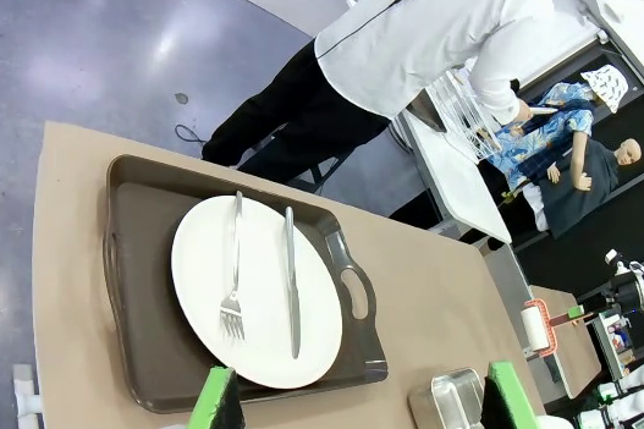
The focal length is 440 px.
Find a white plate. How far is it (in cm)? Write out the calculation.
Position in the image: (263, 359)
Edge pixels: (195, 206), (316, 379)
Apparent span = √((316 - 195)² + (379 - 206)²) = 211 px
True span ≈ 25.3 cm
Distance from the camera = focal length · true span / apparent span = 440 · 25.3 / 211 = 52.8 cm
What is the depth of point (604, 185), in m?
2.61
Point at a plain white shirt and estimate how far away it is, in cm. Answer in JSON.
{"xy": [485, 9], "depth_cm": 83.8}
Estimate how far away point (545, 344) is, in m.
0.95
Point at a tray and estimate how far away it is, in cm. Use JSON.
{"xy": [168, 363], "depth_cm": 40.3}
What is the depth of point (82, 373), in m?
0.33
